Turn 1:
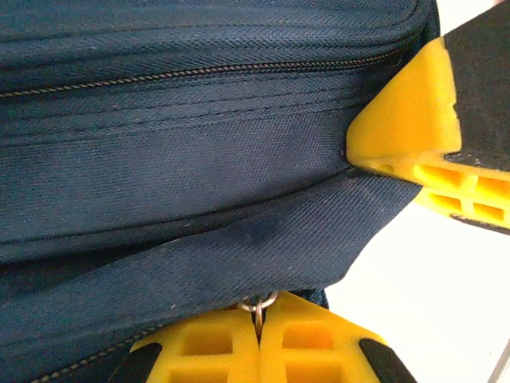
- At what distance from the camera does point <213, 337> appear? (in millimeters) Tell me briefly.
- 71 mm, roughly.
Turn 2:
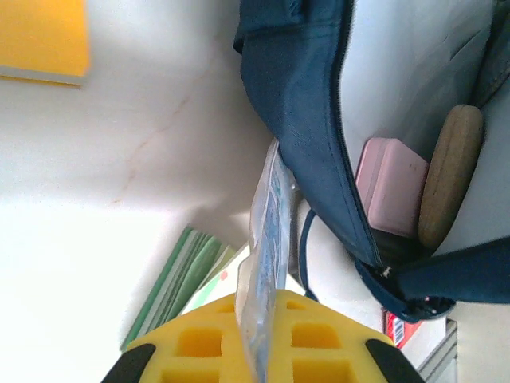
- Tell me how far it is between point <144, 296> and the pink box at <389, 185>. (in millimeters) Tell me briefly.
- approx 214 mm
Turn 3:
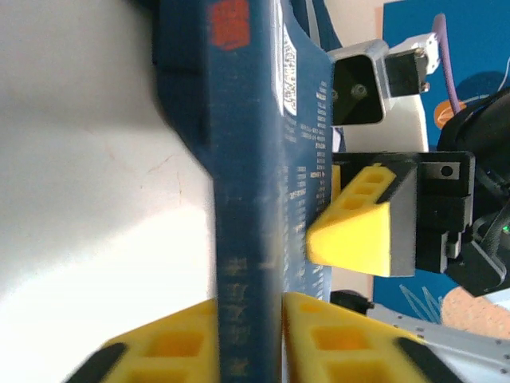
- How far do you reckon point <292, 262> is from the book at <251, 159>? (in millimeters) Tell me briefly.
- 66 mm or so.
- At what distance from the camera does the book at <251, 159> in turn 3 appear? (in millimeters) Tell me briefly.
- Approximately 61 mm.
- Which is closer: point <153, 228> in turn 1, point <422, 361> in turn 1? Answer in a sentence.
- Point <153, 228> in turn 1 is closest.
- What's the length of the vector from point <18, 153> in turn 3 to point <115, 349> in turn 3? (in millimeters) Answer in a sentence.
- They're about 159 mm apart.
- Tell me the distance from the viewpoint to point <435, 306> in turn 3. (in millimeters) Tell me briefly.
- Close to 647 mm.
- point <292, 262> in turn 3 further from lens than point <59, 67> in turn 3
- No.
